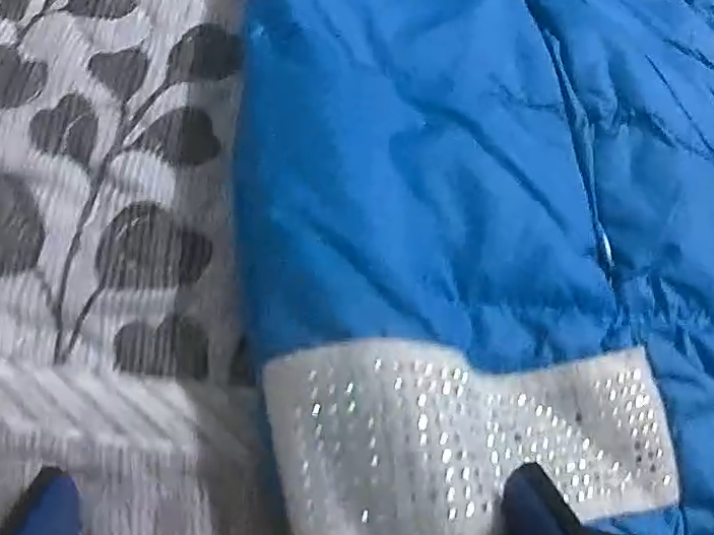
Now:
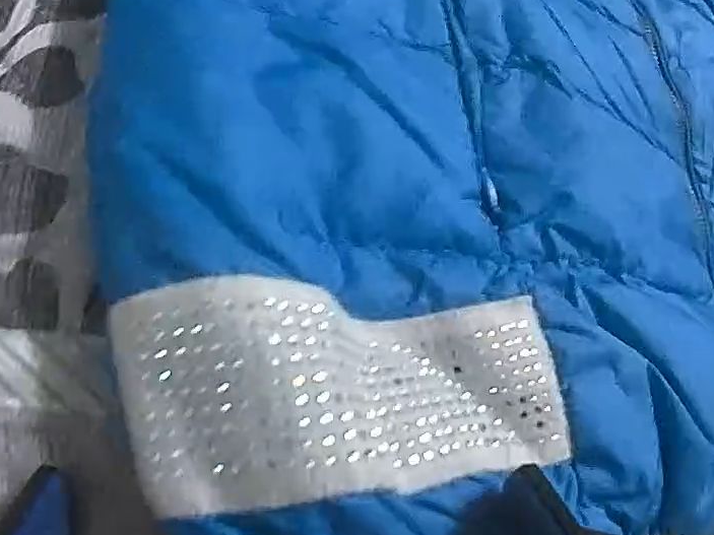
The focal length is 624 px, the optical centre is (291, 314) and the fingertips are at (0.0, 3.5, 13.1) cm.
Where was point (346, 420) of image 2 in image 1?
[480, 473]
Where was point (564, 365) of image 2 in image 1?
[674, 412]
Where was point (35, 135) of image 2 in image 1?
[177, 194]
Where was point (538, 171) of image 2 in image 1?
[649, 225]
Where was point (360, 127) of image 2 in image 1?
[485, 188]
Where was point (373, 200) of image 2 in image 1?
[500, 260]
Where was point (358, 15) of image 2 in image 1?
[477, 77]
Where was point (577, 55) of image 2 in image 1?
[678, 105]
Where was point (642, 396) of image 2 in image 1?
out of view
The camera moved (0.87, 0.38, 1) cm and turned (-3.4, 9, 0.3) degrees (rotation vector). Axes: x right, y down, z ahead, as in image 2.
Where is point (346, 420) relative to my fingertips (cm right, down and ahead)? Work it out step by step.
Same point in image 1: (480, 473)
Lens distortion: too large to triangulate
Estimated depth ≈ 10.8 cm
Right of the camera = (x - centre x) × depth / focal length = (346 - 291) × 10.8 / 624 = 1.0 cm
Down from the camera = (y - centre y) × depth / focal length = (420 - 314) × 10.8 / 624 = 1.8 cm
From the fingertips = (right, down, depth) - fingertips = (1.0, 1.8, 10.8) - (0.0, 3.5, 13.1) = (1.0, -1.7, -2.3) cm
Is that point where the fingertips would close? no
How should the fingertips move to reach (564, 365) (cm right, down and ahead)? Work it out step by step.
Same point in image 1: (674, 412)
Lens distortion: too large to triangulate
Estimated depth ≈ 13.6 cm
Right of the camera ≈ 6.4 cm
Down from the camera ≈ 1.2 cm
From the fingertips = (right, down, depth) - fingertips = (6.4, 1.2, 13.6) - (0.0, 3.5, 13.1) = (6.4, -2.3, 0.5) cm
Is that point where the fingertips would close? no
